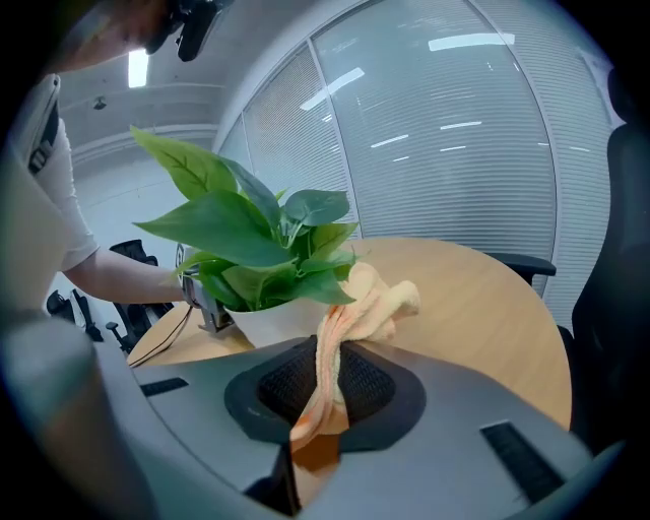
Could you tell me how far apart the spot at 419,264 and the spot at 304,183 really are? In mm, please. 1039 mm
How much larger is the depth of the spot at 304,183 than that of the spot at 382,257? In mm, please. 641 mm
How far away does the spot at 316,180 sit from the point where this was shot? In mm, please. 1024 mm
In this picture, how far from the camera is the spot at 428,228? In mm, please. 707 mm
What's the z-distance of the spot at 419,264 from the camera? In mm, please. 349 mm
